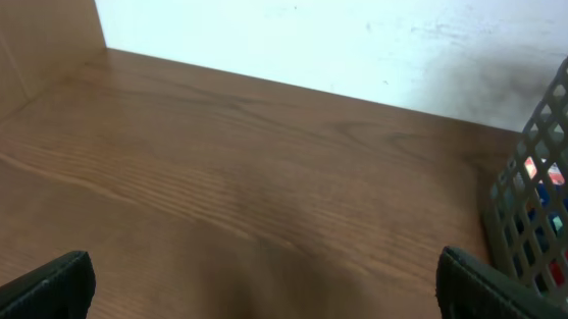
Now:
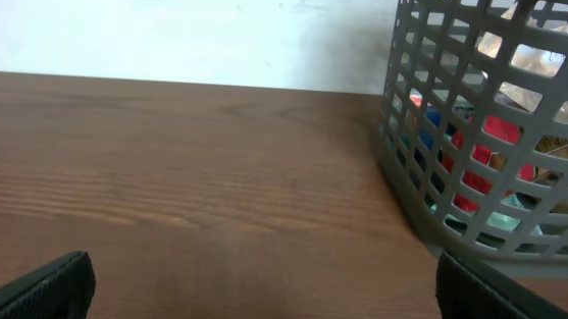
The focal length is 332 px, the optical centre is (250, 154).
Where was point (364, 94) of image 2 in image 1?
[483, 125]
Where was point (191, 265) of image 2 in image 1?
[298, 291]
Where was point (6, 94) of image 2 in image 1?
[150, 82]
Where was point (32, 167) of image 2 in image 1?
[175, 167]
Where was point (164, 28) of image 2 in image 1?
[290, 36]
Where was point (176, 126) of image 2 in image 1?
[290, 141]
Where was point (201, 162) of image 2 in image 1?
[311, 186]
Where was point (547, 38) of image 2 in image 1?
out of view
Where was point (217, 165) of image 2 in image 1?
[325, 193]
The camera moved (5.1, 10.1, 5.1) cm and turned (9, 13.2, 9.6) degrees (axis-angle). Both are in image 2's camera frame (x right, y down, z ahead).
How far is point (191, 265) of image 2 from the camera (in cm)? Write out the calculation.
In image 1: (298, 291)
Lens distortion: small
With the camera's turn undone = (298, 291) rotated by (-9, -13.2, -9.6) degrees = (250, 350)
Shift in y = 350 − 265 = 85 px
Pixels from centre = 350 − 154 = 196 px
Depth = (focal length × move down − pixels from centre × move ahead) / shift = (332 × 10.1 − 196 × 5.1) / 85 = (3353.2 − 999.6) / 85 = 2353.6 / 85 = 27.7 cm
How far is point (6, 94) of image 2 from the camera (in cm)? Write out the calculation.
In image 1: (150, 82)
Lens distortion: small
With the camera's turn undone = (150, 82) rotated by (-9, -13.2, -9.6) degrees = (54, 156)
Shift in y = 156 − 94 = 62 px
Pixels from centre = 156 − 154 = 2 px
Depth = (focal length × move down − pixels from centre × move ahead) / shift = (332 × 10.1 − 2 × 5.1) / 62 = (3353.2 − 10.2) / 62 = 3343 / 62 = 53.9 cm
